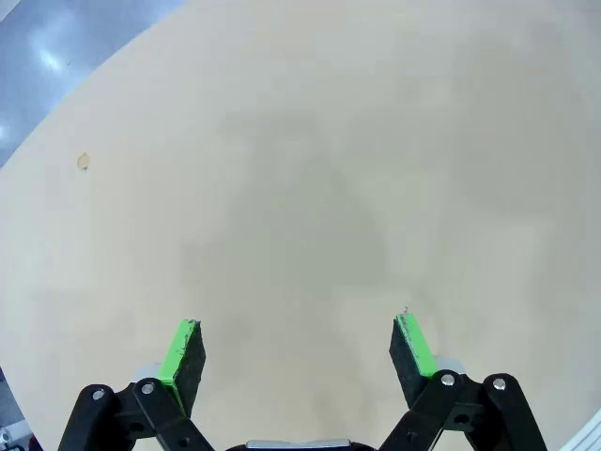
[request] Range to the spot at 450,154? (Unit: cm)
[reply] 25.3 cm
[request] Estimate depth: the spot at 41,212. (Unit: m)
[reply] 0.288 m
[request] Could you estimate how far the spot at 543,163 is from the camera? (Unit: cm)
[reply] 24.4 cm
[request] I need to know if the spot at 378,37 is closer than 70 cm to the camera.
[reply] yes
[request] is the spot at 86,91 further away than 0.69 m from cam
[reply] no
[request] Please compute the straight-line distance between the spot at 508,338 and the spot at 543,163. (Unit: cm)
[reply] 15.4 cm
